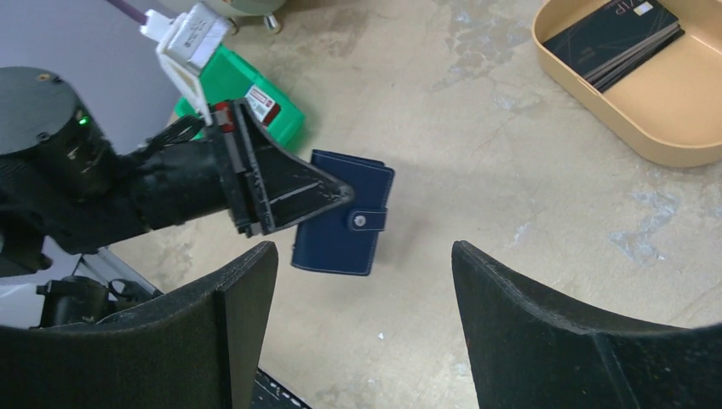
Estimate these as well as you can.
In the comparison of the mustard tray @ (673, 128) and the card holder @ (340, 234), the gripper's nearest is the card holder.
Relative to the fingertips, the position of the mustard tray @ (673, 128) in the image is higher.
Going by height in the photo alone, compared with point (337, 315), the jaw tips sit higher.
